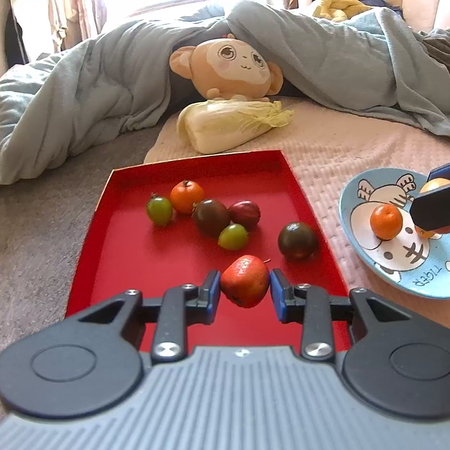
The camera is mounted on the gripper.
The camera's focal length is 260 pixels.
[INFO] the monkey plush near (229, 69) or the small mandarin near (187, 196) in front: the small mandarin
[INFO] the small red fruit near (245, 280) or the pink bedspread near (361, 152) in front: the small red fruit
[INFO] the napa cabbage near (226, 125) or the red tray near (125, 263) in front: the red tray
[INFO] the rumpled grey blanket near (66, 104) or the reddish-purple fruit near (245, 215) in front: the reddish-purple fruit
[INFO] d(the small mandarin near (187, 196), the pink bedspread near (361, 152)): 284 mm
